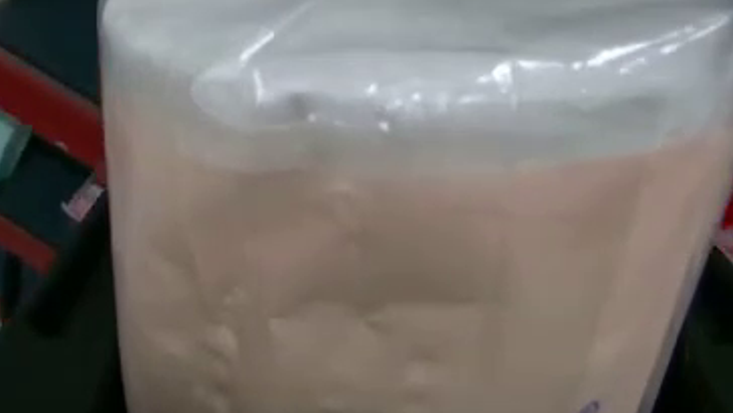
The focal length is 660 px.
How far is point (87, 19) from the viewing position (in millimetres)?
408

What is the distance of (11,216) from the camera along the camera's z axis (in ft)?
2.460

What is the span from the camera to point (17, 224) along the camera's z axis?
747 mm

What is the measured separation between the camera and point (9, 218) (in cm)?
74.8

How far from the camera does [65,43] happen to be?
1.308 ft

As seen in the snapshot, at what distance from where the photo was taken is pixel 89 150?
0.404 metres
